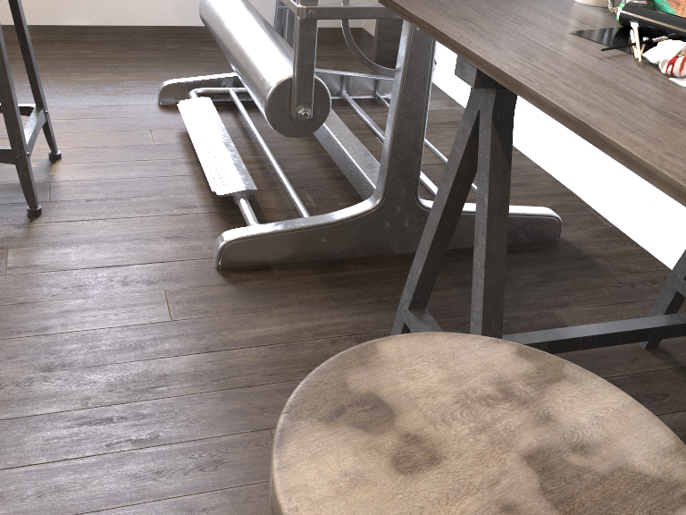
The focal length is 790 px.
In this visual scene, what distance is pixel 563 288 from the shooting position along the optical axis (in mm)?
1795

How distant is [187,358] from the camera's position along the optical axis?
4.77 feet

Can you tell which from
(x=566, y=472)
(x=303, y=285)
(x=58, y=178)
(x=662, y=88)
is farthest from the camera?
(x=58, y=178)

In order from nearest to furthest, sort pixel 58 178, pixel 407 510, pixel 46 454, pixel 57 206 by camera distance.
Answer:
pixel 407 510, pixel 46 454, pixel 57 206, pixel 58 178

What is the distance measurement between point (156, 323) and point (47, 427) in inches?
12.7

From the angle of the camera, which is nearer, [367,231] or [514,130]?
[367,231]

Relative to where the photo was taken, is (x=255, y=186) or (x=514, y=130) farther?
(x=514, y=130)

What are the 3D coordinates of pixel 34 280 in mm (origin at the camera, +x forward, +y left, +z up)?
(1616, 634, -47)

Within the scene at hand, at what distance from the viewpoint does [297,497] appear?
0.52 m

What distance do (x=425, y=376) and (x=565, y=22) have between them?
2.40 ft

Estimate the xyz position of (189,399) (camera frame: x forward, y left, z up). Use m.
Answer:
(1.36, 0.26, -0.24)

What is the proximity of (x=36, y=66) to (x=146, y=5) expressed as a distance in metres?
1.49

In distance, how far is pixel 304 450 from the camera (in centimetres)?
56

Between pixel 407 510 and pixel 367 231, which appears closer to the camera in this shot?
pixel 407 510

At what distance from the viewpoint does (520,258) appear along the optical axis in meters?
1.89

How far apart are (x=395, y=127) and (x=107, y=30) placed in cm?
202

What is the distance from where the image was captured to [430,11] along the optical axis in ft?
3.77

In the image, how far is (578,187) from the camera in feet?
7.33

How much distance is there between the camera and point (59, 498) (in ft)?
3.78

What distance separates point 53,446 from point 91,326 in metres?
0.31

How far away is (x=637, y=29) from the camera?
109 cm

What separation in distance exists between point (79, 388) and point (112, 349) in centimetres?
12

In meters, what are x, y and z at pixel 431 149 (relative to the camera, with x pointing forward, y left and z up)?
(2.41, -0.27, 0.33)
